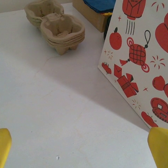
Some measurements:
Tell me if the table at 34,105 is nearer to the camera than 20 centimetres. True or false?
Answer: False.
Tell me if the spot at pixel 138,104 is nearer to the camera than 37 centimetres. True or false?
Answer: True.
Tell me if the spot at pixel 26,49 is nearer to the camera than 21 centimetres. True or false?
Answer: False.
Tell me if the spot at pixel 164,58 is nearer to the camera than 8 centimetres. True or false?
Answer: False.
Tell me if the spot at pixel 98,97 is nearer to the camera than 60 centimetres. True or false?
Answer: True.
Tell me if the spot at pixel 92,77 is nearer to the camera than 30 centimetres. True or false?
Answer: False.
